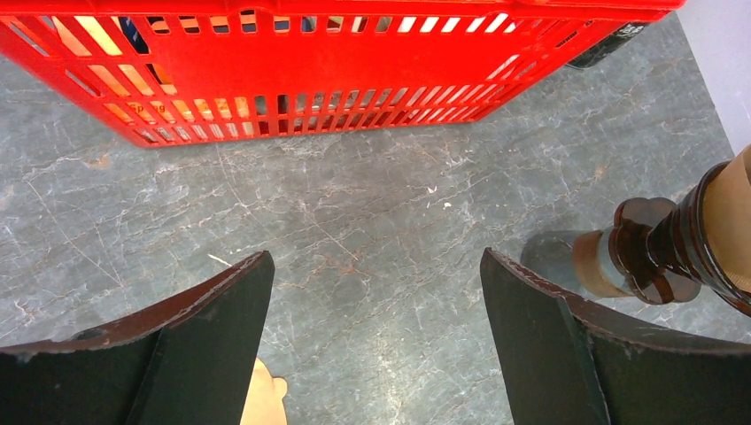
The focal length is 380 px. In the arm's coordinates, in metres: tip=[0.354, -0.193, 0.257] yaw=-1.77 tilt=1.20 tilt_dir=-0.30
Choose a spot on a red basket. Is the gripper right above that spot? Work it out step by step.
Red basket: at (354, 53)
Going straight down, the gripper lands at: (319, 306)
Offset right in the picture ≈ 0.001 m
Offset up in the picture ≈ 0.157 m
Picture right, in the arm's axes = (cos(yaw), sin(yaw)) = (cos(-1.77), sin(-1.77)) = (-0.198, -0.980)
Picture up, in the arm's axes = (-sin(yaw), cos(yaw)) = (0.980, -0.198)
Move = offset right × picture right + offset up × picture up = 0.001 × (-0.198, -0.980) + 0.157 × (0.980, -0.198) = (0.154, -0.032) m
New position = tip + move = (0.354, -0.193) + (0.154, -0.032) = (0.508, -0.225) m
Distance to move = √(0.154² + (-0.032)²) = 0.157 m
Lined up (within 0.02 m)? 0.157 ≥ 0.02, so no
